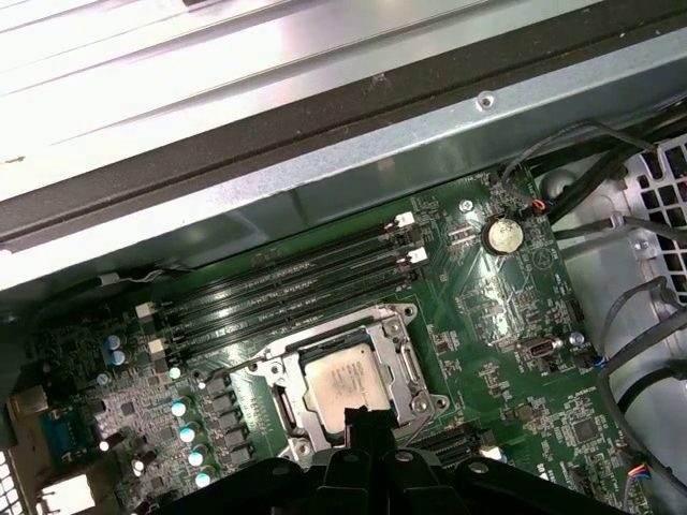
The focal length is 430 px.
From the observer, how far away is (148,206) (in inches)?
3.72

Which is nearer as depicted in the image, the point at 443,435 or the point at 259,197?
the point at 259,197

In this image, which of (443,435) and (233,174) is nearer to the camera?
(233,174)

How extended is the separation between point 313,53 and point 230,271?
5.86 inches

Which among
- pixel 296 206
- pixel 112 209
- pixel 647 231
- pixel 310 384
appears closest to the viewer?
pixel 112 209

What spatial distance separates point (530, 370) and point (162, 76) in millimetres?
288

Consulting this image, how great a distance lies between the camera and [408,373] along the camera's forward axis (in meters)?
0.237

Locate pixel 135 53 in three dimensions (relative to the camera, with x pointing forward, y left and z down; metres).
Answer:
(0.266, 0.132, -0.133)

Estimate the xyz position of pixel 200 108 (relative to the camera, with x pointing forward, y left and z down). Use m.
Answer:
(0.267, 0.091, -0.098)

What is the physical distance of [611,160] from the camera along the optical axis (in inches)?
10.02

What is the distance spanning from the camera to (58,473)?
0.220 m

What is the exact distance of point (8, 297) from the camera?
16.4 centimetres

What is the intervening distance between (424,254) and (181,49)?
20.0cm

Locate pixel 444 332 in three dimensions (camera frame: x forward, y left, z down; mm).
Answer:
(245, -58, 40)

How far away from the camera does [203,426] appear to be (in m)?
0.239

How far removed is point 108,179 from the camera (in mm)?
93

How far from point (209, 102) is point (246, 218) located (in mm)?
137

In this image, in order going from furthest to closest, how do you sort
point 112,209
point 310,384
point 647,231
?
point 647,231, point 310,384, point 112,209

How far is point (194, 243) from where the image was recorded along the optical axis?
190 millimetres

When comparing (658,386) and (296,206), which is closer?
(296,206)

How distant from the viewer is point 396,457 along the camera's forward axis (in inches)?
4.45

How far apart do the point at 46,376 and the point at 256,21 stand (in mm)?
245

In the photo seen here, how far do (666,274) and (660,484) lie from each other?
0.128 meters
